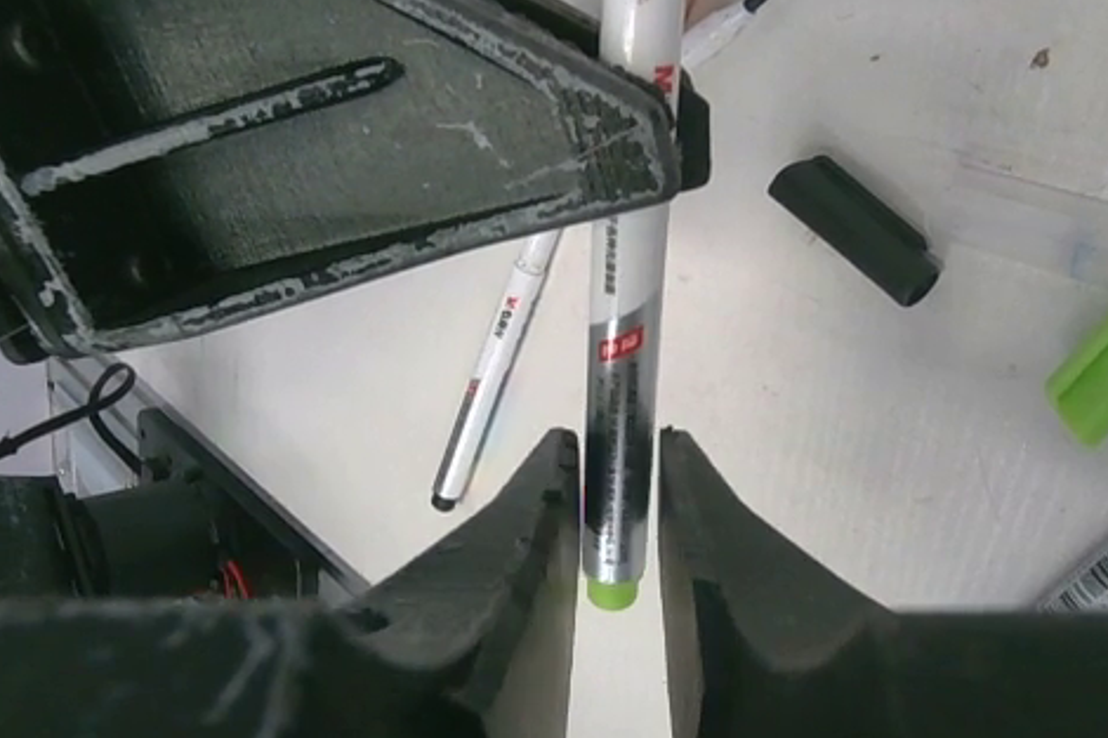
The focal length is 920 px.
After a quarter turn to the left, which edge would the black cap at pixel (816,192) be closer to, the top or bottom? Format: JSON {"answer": "top"}
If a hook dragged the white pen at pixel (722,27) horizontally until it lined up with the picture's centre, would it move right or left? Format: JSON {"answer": "left"}
